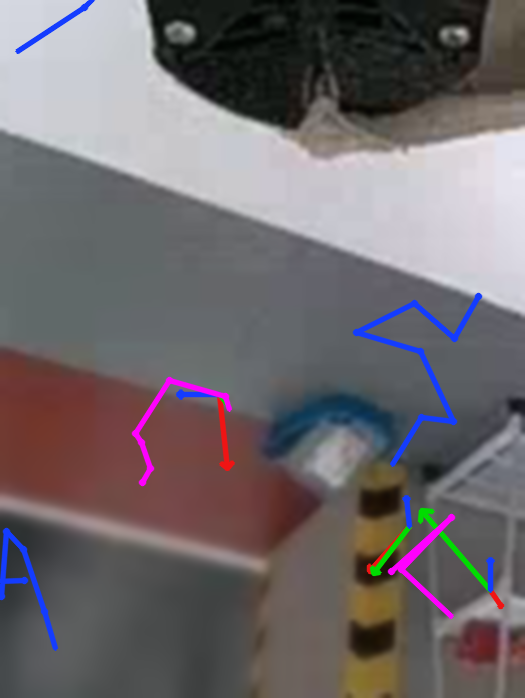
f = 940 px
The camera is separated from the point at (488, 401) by 2.24 metres.
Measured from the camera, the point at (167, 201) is 1.81 metres away.
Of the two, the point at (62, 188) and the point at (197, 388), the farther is the point at (197, 388).
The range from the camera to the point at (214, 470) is 2.67 metres.
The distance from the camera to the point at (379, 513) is 2.45 metres.
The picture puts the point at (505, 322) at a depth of 2.00 metres.
